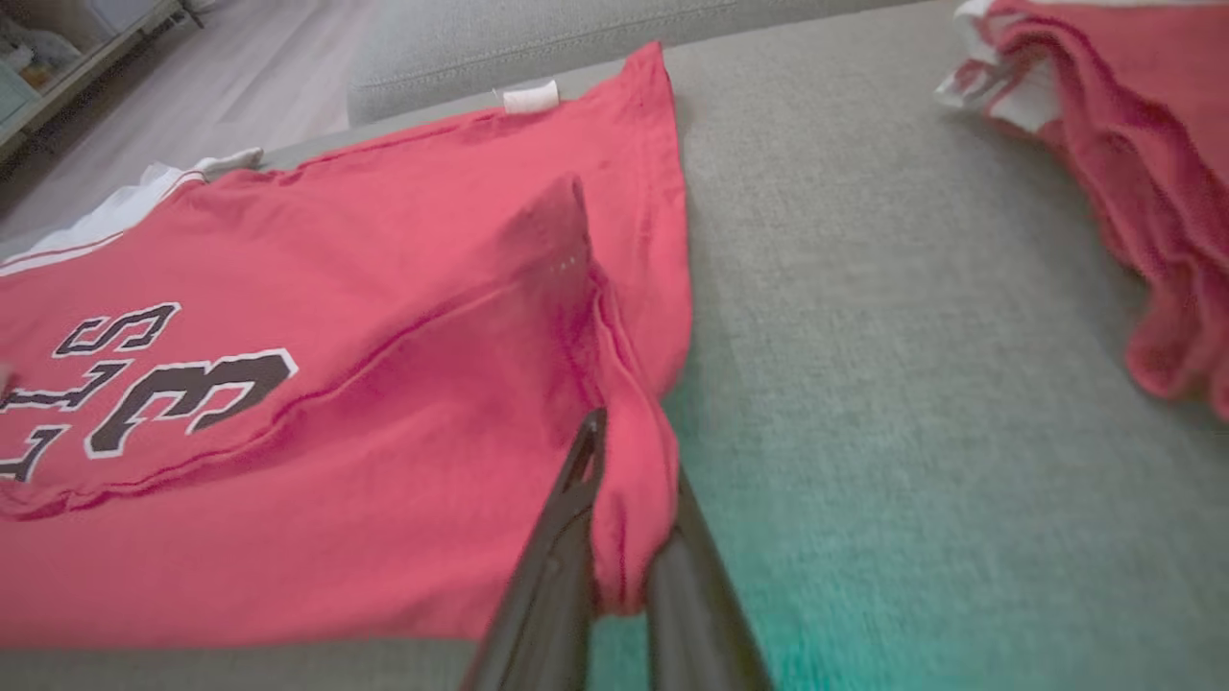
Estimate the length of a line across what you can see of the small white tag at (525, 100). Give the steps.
Actual span ≈ 2.6 cm
Edge pixels: (504, 106), (558, 93)
Span in the image = √((558 - 504)² + (106 - 93)²) = 56 px
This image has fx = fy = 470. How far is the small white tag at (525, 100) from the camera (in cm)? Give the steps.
Distance = focal length · actual span / span in the image = 470 · 2.6 / 56 = 21.8 cm
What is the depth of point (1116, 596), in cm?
9.1
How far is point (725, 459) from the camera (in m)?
0.119
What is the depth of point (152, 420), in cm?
15.6
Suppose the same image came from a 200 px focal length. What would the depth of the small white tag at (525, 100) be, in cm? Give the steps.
Distance = focal length · actual span / span in the image = 200 · 2.6 / 56 = 9.3 cm
